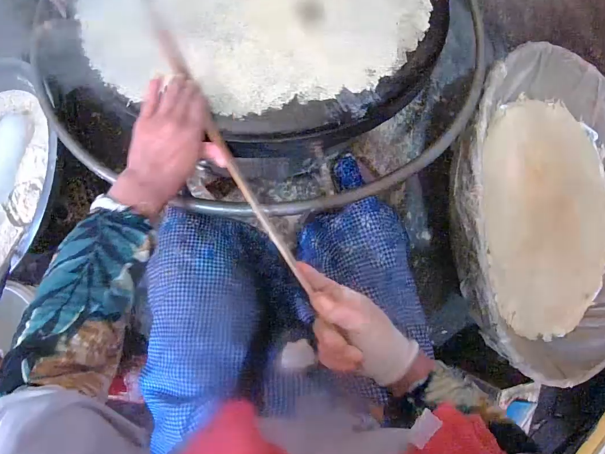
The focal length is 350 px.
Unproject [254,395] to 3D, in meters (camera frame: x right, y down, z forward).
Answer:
(-0.054, 0.211, 0.402)

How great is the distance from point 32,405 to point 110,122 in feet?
1.190

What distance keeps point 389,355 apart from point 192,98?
35.7 centimetres

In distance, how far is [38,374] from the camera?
0.196 metres

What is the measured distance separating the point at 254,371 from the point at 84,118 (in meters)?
0.418

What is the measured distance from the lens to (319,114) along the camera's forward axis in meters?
0.425

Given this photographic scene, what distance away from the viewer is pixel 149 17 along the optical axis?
40.7 centimetres

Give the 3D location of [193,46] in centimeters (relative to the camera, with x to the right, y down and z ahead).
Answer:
(-14.0, -24.2, 41.0)

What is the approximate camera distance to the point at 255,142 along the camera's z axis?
0.429 meters

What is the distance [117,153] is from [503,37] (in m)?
0.682

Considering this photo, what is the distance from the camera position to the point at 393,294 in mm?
451

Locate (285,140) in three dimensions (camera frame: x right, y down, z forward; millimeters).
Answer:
(-20, -108, 434)

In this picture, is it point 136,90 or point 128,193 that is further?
point 136,90

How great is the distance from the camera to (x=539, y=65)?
62.1cm

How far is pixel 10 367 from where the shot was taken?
188 millimetres

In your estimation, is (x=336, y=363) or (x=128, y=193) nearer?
(x=128, y=193)

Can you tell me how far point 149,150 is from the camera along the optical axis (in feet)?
1.095

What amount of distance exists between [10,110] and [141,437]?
0.800 meters

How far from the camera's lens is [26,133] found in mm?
607

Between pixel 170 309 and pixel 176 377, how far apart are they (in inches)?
4.04
